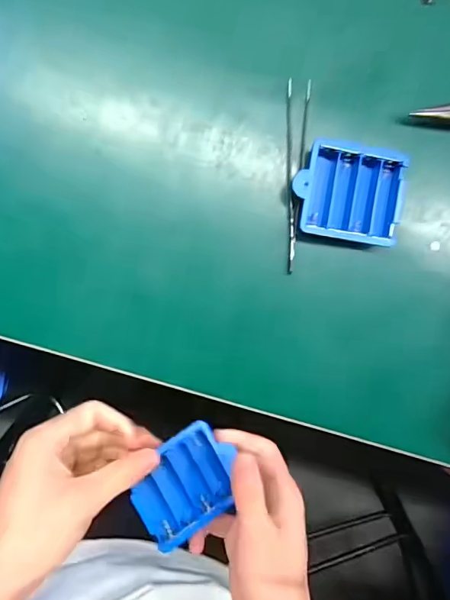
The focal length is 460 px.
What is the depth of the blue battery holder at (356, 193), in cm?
32.6
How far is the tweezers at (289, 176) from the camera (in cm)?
33.0
